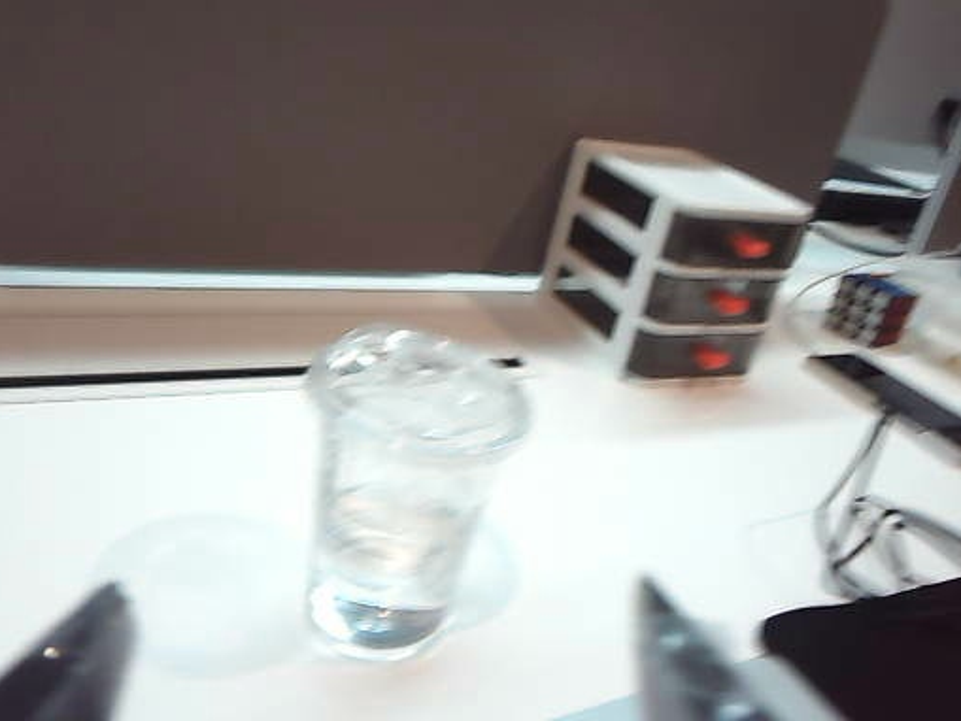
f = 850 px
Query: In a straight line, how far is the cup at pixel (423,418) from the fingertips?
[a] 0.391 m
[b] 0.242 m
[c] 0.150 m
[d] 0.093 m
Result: [b]
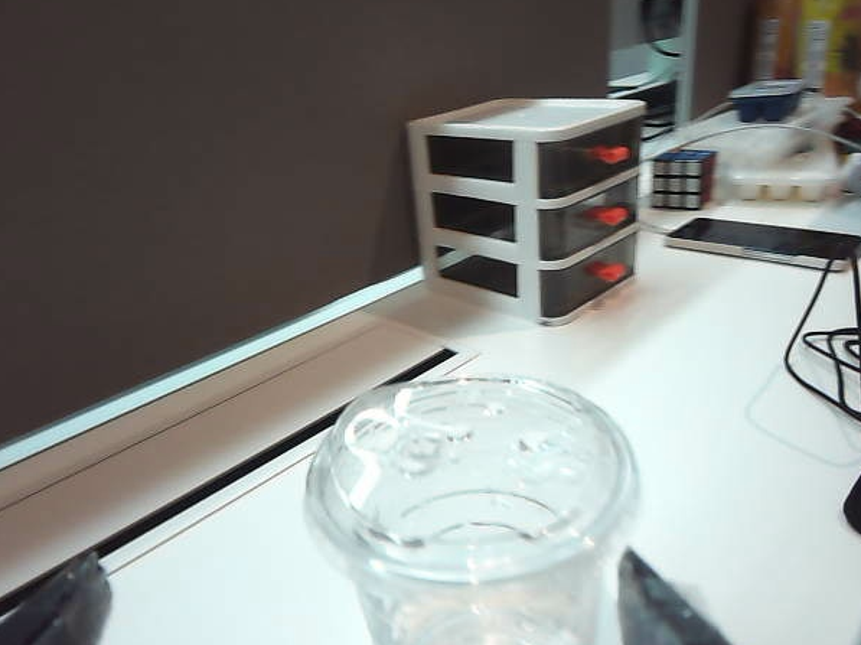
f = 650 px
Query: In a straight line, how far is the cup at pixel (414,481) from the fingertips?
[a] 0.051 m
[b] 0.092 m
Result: [b]
